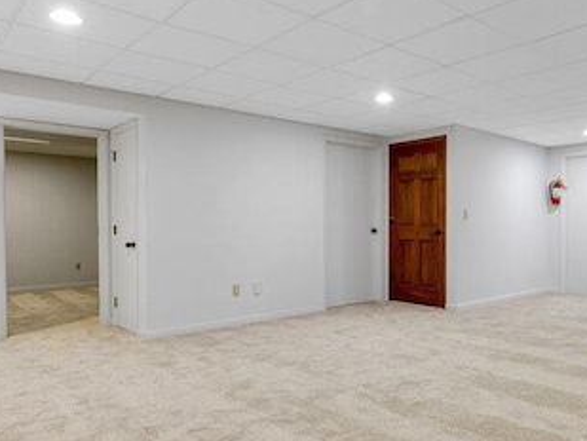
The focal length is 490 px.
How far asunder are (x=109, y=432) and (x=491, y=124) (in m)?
5.76

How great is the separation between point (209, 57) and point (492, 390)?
3.35m

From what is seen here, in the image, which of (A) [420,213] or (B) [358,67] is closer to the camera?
(B) [358,67]

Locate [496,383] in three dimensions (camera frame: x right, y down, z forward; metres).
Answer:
(1.55, 1.23, 3.50)

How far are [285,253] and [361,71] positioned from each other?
2.86 metres

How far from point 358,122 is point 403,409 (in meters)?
4.24

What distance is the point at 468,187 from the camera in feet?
22.4

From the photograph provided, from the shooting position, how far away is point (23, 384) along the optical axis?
3939mm

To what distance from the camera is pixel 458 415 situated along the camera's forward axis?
2.94 meters

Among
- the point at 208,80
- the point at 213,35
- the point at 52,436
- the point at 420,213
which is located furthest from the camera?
the point at 420,213

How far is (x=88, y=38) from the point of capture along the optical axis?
3.72 meters

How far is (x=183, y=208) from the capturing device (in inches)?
221

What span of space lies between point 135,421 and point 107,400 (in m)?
0.50

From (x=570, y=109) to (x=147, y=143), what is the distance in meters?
4.79

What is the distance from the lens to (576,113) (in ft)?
18.3

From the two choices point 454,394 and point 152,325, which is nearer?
point 454,394

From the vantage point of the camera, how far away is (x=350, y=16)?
10.3 ft

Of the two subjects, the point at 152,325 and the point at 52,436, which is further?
the point at 152,325

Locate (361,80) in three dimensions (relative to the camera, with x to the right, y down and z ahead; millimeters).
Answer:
(669, -1297, 4516)

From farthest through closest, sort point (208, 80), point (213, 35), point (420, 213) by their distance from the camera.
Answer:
point (420, 213) > point (208, 80) > point (213, 35)

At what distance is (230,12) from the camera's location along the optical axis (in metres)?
3.16

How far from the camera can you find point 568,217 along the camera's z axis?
800cm

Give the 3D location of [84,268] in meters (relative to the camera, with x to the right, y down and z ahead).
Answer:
(-3.89, 0.94, 9.90)
